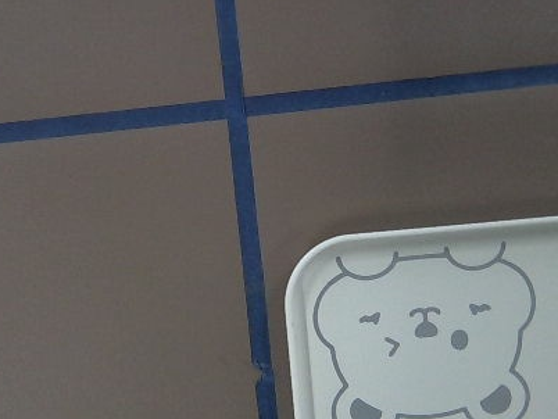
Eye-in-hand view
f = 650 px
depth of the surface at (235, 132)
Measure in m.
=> 0.331 m.
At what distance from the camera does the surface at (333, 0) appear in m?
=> 0.334 m.
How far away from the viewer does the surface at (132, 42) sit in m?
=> 0.326 m.
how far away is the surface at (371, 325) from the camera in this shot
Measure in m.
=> 0.333 m.
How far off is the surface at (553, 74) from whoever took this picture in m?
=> 0.343 m.
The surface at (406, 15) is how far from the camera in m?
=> 0.337 m.
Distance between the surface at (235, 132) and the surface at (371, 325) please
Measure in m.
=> 0.121 m.
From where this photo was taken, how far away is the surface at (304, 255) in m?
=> 0.333 m.
